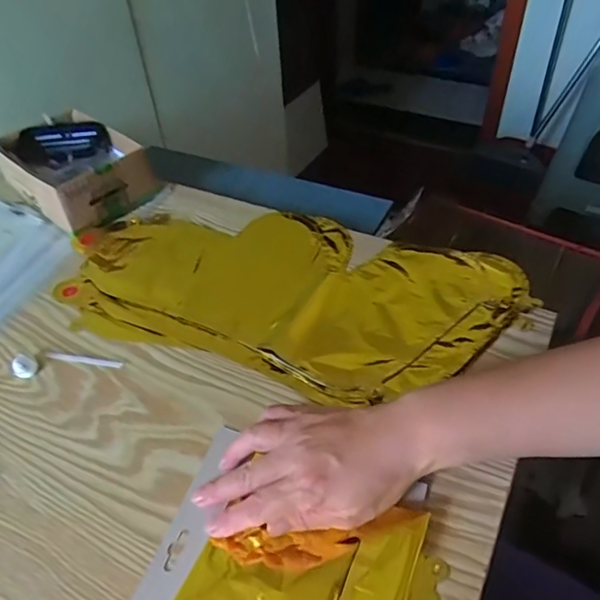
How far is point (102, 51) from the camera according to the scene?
0.975 meters

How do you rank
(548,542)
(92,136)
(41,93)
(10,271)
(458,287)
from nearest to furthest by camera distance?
(458,287) → (10,271) → (92,136) → (548,542) → (41,93)

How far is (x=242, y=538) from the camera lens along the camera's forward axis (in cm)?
35.2

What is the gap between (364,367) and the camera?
1.470 feet

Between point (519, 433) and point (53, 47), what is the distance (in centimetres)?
102.0

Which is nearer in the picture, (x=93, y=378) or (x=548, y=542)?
(x=93, y=378)

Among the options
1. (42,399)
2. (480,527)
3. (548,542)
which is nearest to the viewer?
(480,527)

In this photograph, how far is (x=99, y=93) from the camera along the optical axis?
3.375 ft

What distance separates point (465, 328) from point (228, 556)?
281mm

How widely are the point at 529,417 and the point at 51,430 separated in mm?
368

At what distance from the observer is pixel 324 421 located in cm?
36.3

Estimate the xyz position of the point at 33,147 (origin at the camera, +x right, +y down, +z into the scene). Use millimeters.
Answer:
(-352, -201, 673)

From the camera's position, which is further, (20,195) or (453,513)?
(20,195)

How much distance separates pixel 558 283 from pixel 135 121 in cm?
90.0

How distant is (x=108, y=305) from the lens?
1.739 ft

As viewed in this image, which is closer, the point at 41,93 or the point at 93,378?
the point at 93,378

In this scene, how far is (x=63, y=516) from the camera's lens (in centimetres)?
37.6

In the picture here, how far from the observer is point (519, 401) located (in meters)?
0.345

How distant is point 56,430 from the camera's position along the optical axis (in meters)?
0.428

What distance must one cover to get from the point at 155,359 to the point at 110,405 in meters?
0.058

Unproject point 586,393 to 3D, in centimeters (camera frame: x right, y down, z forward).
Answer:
(18.4, 6.0, 33.7)

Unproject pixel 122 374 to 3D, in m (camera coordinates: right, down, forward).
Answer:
(-0.161, 0.067, 0.467)

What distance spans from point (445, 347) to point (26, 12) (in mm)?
928
